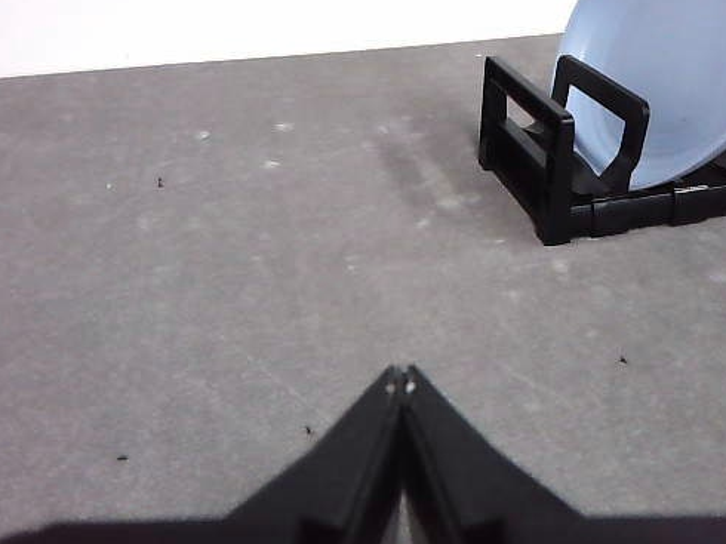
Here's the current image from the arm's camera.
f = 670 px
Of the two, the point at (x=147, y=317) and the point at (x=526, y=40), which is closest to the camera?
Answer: The point at (x=147, y=317)
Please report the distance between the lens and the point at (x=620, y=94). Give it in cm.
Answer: ~38.1 cm
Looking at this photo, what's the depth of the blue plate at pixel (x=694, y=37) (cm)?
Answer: ~39.5 cm
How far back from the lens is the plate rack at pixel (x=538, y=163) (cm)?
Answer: ~39.3 cm
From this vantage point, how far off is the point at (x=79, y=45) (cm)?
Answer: ~67.7 cm
